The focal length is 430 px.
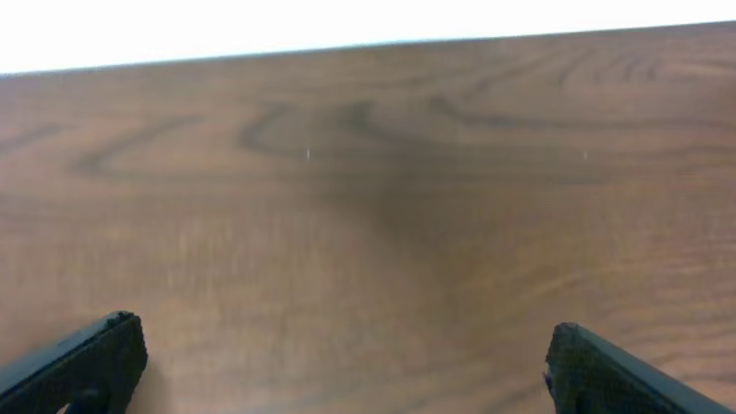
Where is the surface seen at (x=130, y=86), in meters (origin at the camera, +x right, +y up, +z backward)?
(-0.216, 0.109, -0.374)

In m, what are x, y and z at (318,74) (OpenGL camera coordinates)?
(-0.045, 0.120, -0.386)

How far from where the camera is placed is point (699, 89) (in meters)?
0.397

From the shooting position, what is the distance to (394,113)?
0.375 meters

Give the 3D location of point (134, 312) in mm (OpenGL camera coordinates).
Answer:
(-170, -77, -304)

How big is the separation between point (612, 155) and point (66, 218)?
44.8 centimetres

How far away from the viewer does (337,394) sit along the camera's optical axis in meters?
0.291

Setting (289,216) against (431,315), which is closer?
(431,315)

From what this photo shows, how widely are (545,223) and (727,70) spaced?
24.3 centimetres

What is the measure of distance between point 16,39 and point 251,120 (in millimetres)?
197

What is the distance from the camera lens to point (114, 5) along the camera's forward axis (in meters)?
0.312

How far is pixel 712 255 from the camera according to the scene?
0.339 metres

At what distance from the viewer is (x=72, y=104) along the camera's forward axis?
1.199 ft

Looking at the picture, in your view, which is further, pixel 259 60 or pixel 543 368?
pixel 259 60

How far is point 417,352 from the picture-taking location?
0.995ft

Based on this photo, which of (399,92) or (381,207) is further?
(399,92)

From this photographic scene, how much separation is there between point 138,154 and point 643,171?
0.420 m

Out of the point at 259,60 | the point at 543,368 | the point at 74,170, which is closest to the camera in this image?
the point at 543,368

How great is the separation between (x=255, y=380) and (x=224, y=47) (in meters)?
0.276

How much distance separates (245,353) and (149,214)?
5.33 inches

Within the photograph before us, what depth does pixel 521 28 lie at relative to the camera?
40.1cm

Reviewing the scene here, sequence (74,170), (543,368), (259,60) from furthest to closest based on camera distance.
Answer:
1. (259,60)
2. (74,170)
3. (543,368)

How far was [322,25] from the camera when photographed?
36.3 centimetres
